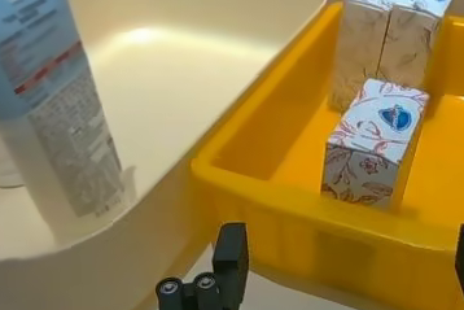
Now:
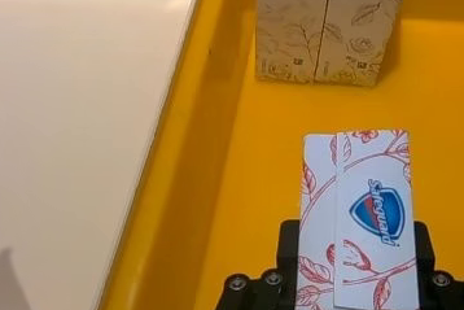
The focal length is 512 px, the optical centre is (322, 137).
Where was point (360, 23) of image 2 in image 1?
[402, 69]
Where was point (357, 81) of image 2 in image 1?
hidden
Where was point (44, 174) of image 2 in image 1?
[169, 134]
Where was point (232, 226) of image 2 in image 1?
[284, 184]
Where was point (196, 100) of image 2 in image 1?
[282, 81]
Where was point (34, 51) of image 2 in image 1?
[185, 71]
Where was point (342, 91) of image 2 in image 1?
hidden
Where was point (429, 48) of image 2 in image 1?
[459, 113]
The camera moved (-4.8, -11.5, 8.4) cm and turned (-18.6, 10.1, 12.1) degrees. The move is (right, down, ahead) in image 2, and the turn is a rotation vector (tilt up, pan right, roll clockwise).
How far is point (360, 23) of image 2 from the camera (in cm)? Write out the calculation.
Same point in image 1: (402, 69)
Lens distortion: small
With the camera's turn undone = (402, 69) rotated by (18.6, -10.1, -12.1) degrees = (278, -120)
Parallax in y = -120 - 23 = -143 px
Pixels from centre = -120 - 137 = -257 px
Depth = (focal length * move down - pixels from centre * move ahead) / parallax = (512 * (-11.5) - (-257) * 8.4) / (-143) = (-5888 - (-2158.8)) / (-143) = -3729.2 / (-143) = 26.1 cm
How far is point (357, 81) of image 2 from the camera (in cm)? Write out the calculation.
Same point in image 1: hidden, so can't triangulate
Estimated depth ~ 29.6 cm
